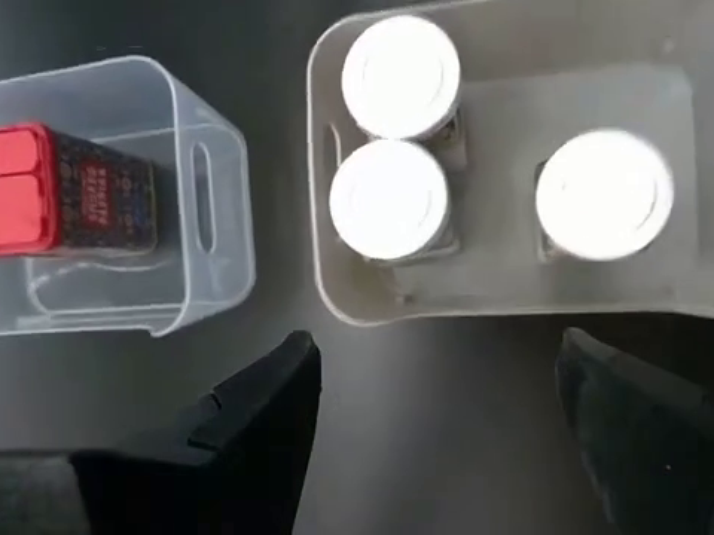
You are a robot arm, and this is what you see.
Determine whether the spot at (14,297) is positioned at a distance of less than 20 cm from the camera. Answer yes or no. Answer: No
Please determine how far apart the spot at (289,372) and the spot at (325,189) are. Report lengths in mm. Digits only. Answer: 160
